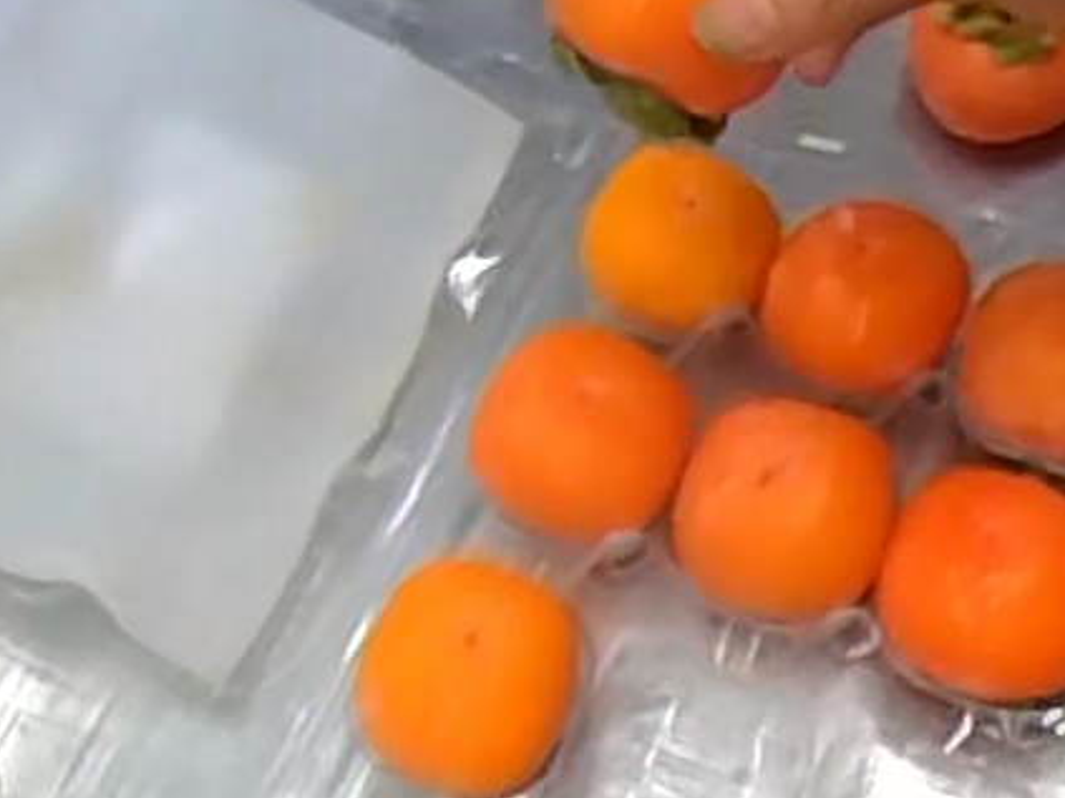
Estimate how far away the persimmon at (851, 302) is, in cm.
49.1
